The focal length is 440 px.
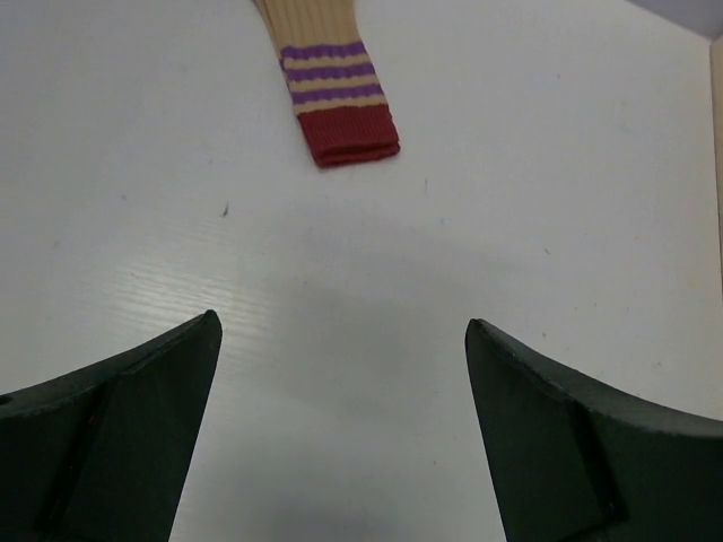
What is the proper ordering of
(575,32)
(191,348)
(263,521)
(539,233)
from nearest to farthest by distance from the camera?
(191,348)
(263,521)
(539,233)
(575,32)

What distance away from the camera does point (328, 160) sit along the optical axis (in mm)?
344

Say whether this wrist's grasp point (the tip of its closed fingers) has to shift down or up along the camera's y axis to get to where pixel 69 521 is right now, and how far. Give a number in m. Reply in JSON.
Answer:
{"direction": "down", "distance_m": 0.025}

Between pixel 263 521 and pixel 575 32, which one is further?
pixel 575 32

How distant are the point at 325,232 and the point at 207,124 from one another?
0.400 feet

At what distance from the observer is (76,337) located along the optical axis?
281 millimetres

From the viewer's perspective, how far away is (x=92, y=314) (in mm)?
286

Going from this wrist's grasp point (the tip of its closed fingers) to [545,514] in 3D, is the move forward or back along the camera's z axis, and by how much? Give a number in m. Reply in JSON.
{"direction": "back", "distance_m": 0.064}

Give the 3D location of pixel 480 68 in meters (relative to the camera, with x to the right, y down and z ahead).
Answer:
(0.115, -0.197, 0.419)

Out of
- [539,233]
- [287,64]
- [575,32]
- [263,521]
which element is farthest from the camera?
[575,32]

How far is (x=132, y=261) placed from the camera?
0.300 m

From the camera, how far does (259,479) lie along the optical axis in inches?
11.43

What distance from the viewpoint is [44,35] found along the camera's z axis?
31.9 cm

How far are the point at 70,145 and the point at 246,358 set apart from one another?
194 mm

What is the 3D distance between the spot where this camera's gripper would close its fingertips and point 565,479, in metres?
0.086

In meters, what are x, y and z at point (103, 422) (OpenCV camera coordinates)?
(-0.048, 0.028, 0.082)

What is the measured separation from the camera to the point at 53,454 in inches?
2.73

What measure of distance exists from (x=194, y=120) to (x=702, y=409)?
0.502m

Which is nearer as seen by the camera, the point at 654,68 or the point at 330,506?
the point at 330,506

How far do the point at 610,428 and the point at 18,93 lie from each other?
0.395 m

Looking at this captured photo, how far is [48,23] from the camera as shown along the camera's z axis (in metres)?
0.321

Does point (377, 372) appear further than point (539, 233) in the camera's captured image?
No

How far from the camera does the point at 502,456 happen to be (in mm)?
111

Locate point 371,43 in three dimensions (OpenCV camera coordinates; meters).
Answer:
(0.010, -0.206, 0.393)

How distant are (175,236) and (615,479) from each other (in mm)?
305

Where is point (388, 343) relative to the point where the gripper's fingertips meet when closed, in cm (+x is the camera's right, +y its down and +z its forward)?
(2.7, 3.5, 18.5)

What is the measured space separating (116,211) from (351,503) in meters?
0.259
